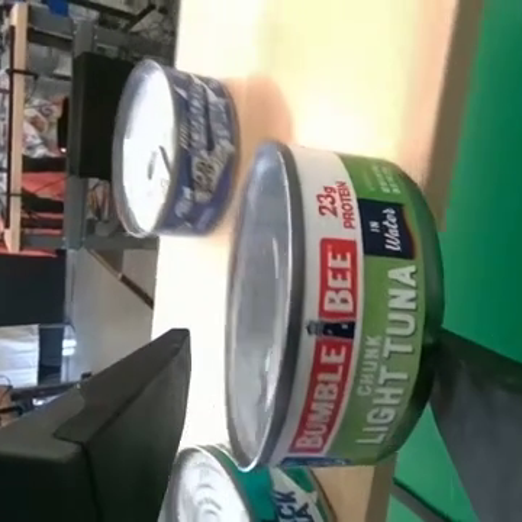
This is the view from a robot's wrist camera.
Query: Which ways, and how much each, should the gripper shift so its fingertips land on the green-sided tuna tin at column 334, row 311?
Result: right: 0.1 inches; up: 0.6 inches; back: 0.5 inches
